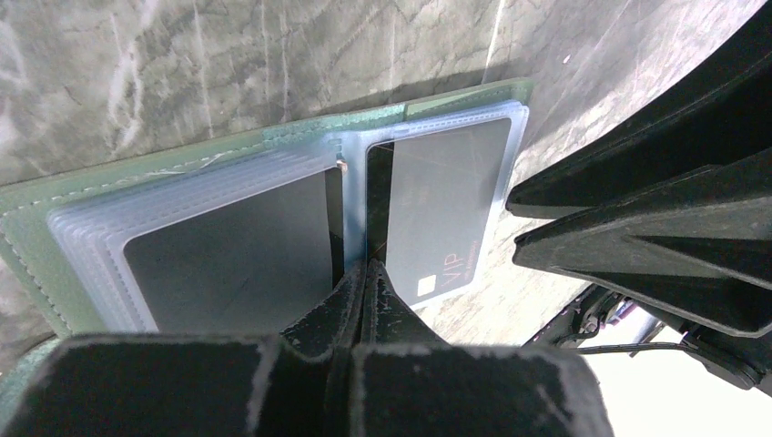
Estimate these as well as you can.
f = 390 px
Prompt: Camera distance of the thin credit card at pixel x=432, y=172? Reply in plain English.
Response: 13.8 centimeters from the camera.

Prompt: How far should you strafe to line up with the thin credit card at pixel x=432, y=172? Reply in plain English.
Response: Something like 2.3 centimeters to the right.

